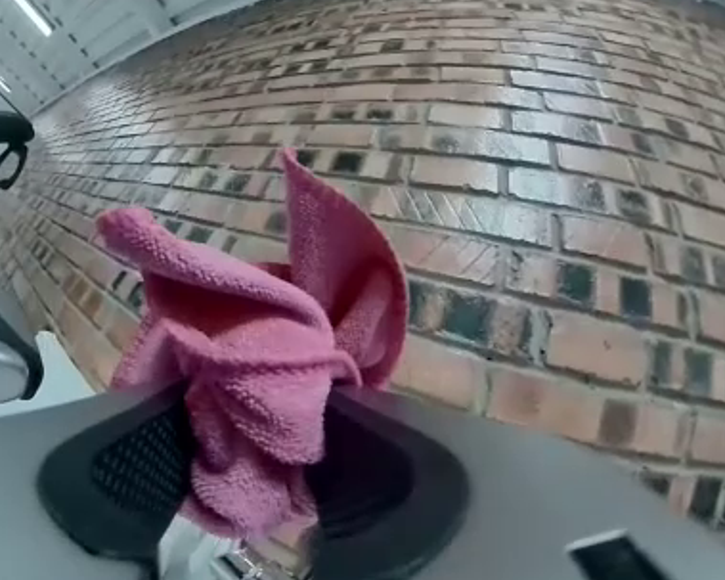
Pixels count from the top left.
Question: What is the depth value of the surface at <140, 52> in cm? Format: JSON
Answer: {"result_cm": 105.4}

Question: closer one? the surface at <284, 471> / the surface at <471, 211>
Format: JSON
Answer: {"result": "surface at <284, 471>"}

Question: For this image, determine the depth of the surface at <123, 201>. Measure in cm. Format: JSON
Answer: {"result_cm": 46.2}

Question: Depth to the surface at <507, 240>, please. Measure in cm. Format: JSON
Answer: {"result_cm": 32.8}

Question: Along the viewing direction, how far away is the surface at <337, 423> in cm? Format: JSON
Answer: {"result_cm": 8.6}

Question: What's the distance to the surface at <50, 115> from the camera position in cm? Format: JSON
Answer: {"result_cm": 115.9}

